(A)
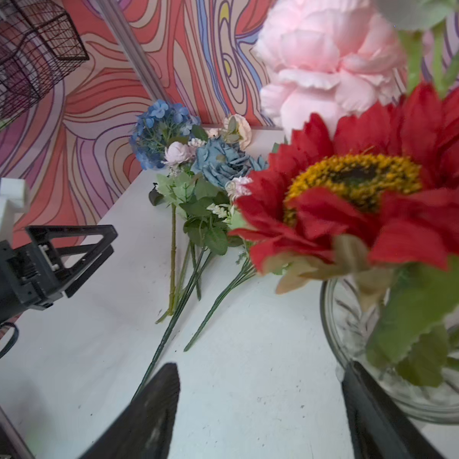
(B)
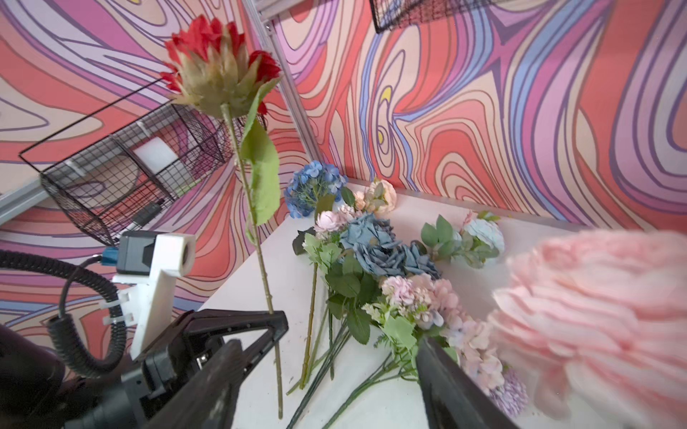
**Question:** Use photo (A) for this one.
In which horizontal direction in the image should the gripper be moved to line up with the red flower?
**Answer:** right

